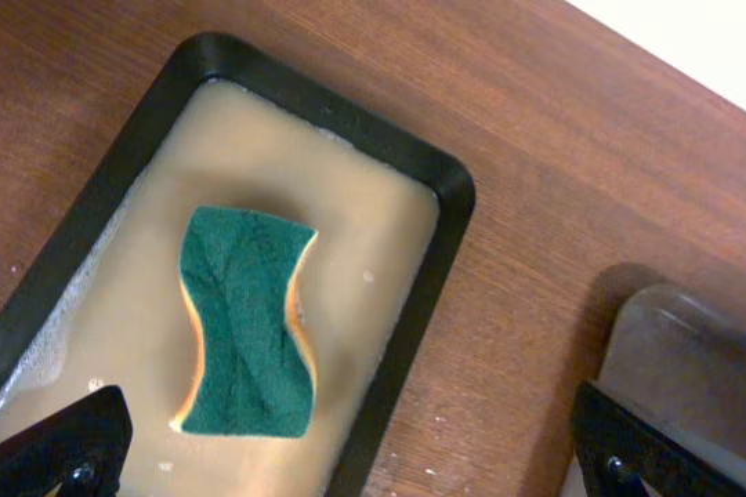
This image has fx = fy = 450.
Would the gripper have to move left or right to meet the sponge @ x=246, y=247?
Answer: left
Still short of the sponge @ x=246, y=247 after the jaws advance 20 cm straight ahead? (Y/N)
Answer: N
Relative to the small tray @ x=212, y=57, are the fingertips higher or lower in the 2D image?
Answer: lower
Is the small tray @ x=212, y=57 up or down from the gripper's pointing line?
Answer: up
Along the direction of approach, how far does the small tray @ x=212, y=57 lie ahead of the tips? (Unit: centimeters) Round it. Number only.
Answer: 22
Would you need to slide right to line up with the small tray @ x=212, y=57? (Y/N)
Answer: N
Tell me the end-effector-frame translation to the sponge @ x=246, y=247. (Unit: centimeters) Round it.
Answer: left 6; down 3; forward 14
